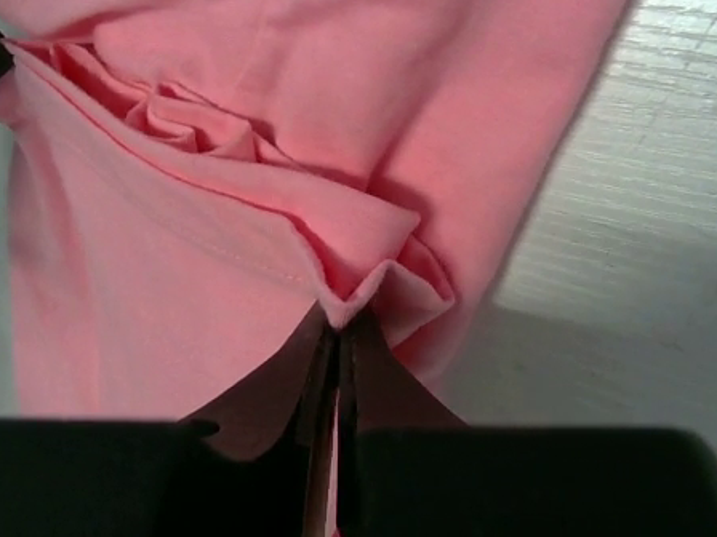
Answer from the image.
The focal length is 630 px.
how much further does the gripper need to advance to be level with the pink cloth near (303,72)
About 4.5cm.
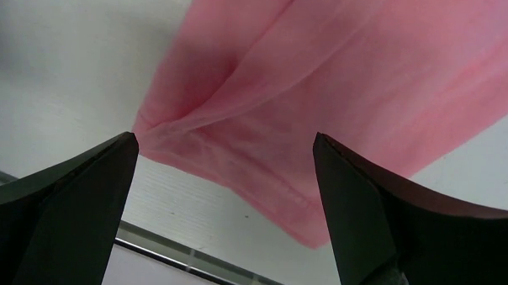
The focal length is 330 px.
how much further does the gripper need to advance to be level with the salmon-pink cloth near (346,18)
About 4.8cm.
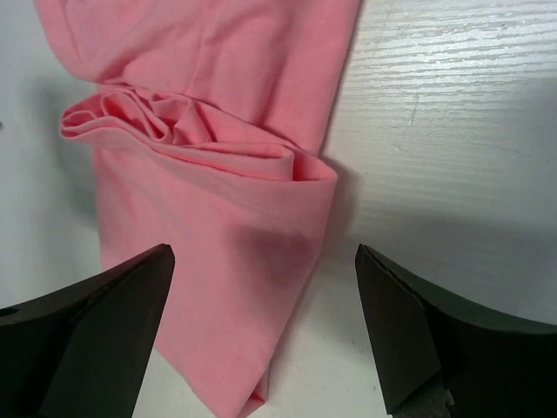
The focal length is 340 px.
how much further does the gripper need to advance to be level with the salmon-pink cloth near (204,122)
About 7.1cm.
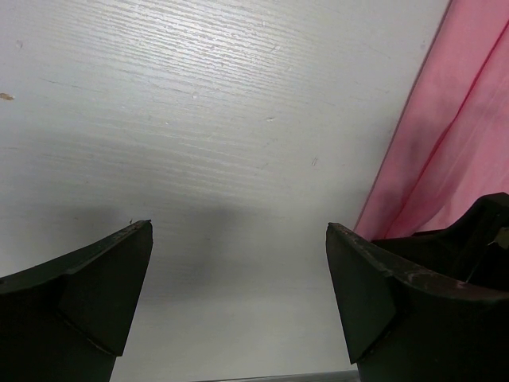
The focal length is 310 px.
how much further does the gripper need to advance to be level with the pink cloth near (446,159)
About 11.4cm.
